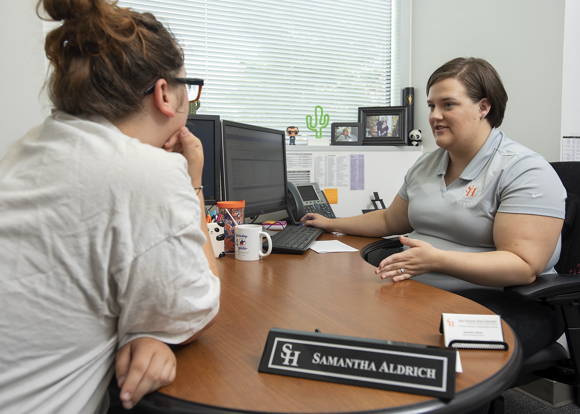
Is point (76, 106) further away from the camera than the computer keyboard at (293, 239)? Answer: No.
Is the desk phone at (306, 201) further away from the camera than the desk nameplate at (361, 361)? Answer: Yes.
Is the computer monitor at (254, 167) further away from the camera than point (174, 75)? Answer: Yes.
